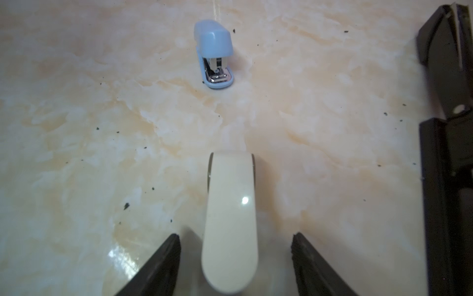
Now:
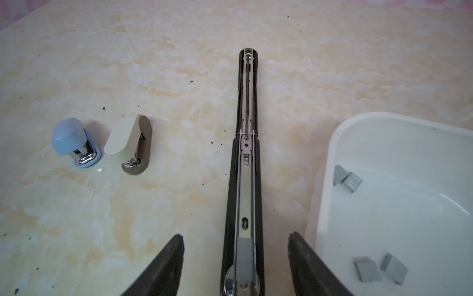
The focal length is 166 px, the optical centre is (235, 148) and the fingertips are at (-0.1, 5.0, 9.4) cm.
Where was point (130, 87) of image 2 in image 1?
[265, 18]
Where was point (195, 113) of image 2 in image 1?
[355, 70]
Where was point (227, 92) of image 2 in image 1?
[399, 58]
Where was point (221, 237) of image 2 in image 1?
[420, 255]
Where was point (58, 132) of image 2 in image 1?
[206, 27]
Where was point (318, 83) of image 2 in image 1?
out of view
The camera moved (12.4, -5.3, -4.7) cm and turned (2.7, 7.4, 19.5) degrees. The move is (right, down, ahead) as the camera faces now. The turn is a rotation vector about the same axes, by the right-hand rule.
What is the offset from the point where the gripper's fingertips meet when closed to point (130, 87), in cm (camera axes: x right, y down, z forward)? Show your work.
In image 1: (265, 18)
Lens distortion: small
Without the rotation = (265, 18) rotated by (-2.7, -7.4, -19.5) degrees = (201, 31)
Parallax in x = 201 − 130 = 71 px
Pixels from centre = 201 − 235 = -34 px
Depth = (focal length × move right − pixels from centre × move ahead) ÷ parallax = (166 × 12.4 − (-34) × (-4.7)) ÷ 71 = (2058.4 − 159.8) ÷ 71 = 1898.6 ÷ 71 = 26.7 cm
Right of the camera ≈ -16.8 cm
Down from the camera ≈ -9.1 cm
Offset = (right, down, depth) − fingertips = (-16.8, -9.1, 26.7) − (-0.1, 5.0, 9.4) = (-16.7, -14.1, 17.3) cm
Between the fingers? no
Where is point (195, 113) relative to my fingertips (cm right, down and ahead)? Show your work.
In image 1: (355, 70)
Lens distortion: small
Without the rotation = (355, 70) rotated by (-2.7, -7.4, -19.5) degrees = (295, 55)
Parallax in x = 295 − 195 = 100 px
Pixels from centre = 295 − 235 = 60 px
Depth = (focal length × move right − pixels from centre × move ahead) ÷ parallax = (166 × 12.4 − 60 × (-4.7)) ÷ 100 = (2058.4 − (-282)) ÷ 100 = 2340.4 ÷ 100 = 23.4 cm
Right of the camera ≈ -5.6 cm
Down from the camera ≈ -4.5 cm
Offset = (right, down, depth) − fingertips = (-5.6, -4.5, 23.4) − (-0.1, 5.0, 9.4) = (-5.5, -9.5, 14.0) cm
Between the fingers? no
